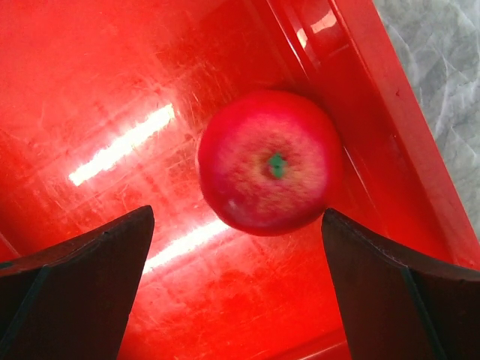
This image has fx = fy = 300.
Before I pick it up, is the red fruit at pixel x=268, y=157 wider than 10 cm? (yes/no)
no
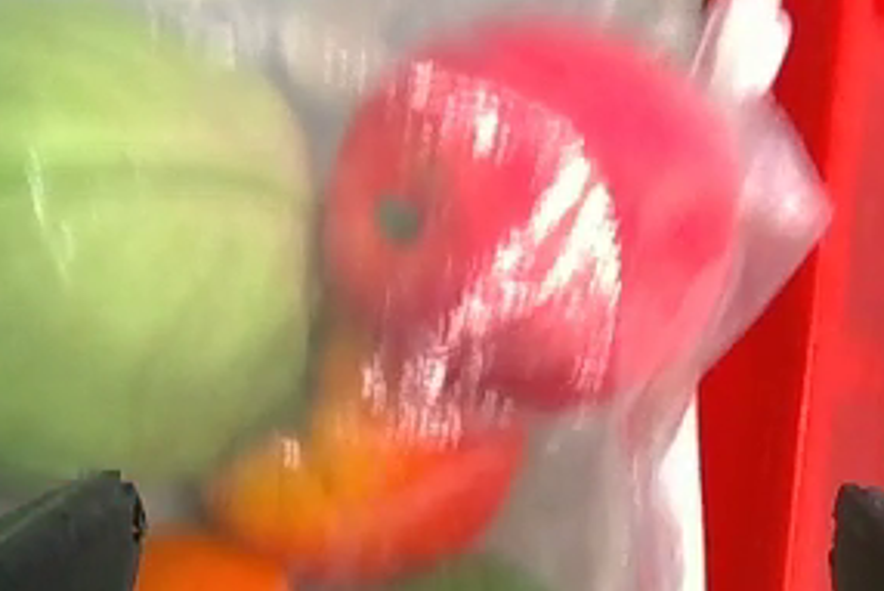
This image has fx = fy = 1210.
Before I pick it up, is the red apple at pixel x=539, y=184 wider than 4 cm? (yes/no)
yes
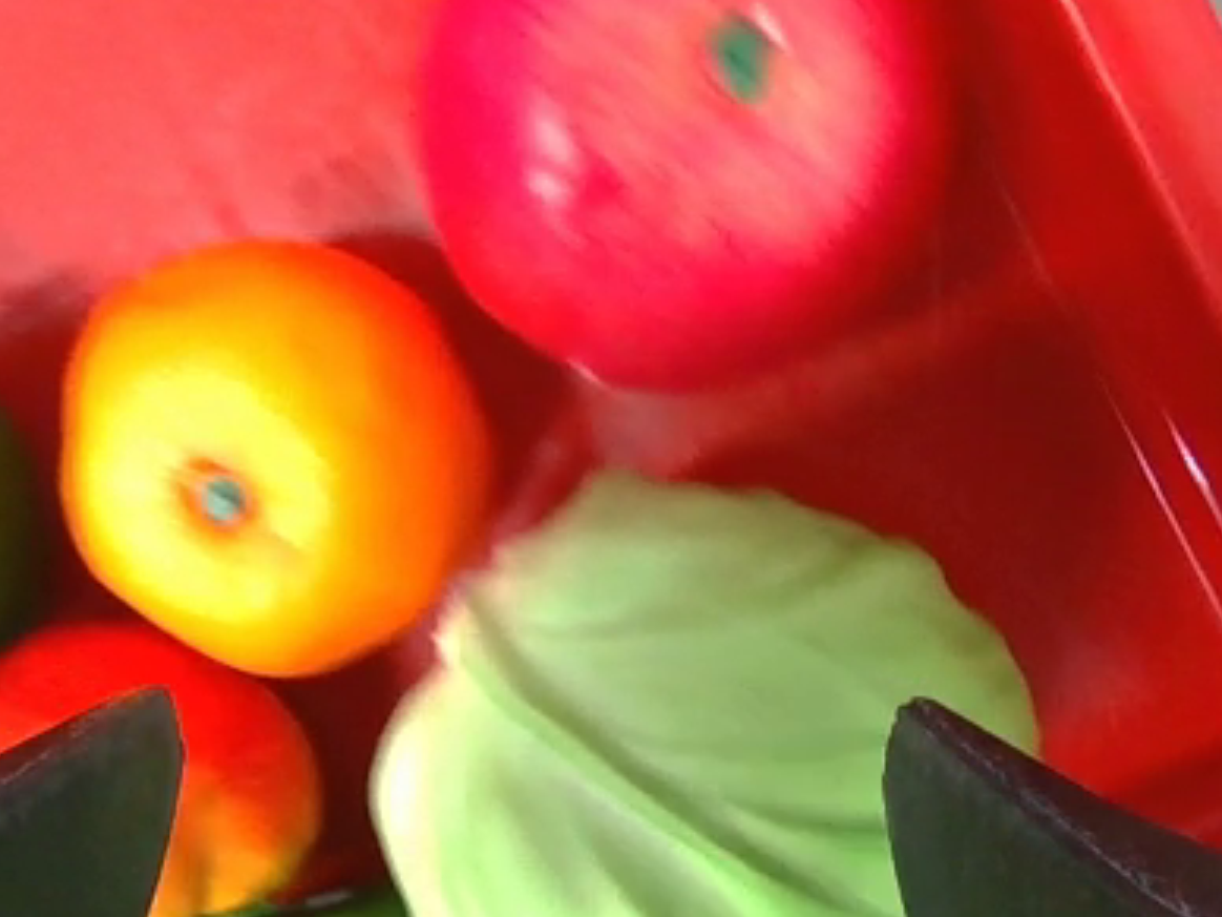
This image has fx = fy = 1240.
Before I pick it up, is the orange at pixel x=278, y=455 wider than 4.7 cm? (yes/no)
yes
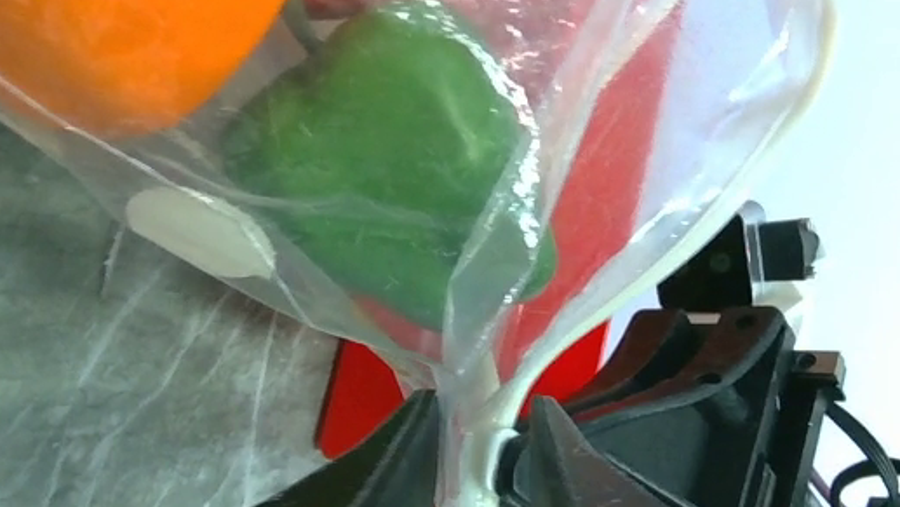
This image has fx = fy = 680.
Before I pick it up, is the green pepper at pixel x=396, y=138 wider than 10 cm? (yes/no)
no
